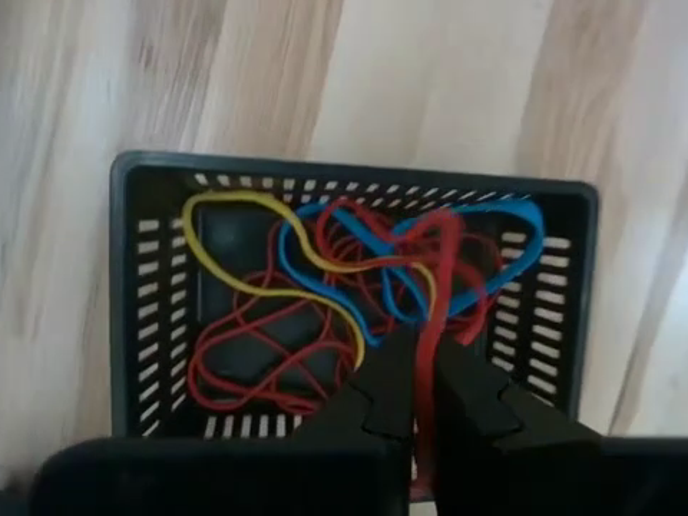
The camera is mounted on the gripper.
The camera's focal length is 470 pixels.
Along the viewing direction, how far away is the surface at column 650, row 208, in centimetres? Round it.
22 centimetres.
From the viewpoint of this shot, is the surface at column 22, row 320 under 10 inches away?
Yes.
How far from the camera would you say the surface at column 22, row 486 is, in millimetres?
193 millimetres.
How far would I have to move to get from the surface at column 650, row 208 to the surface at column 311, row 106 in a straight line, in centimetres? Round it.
17 centimetres.
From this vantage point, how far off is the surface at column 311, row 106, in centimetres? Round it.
19 centimetres.
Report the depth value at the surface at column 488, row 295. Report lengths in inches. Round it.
8 inches.
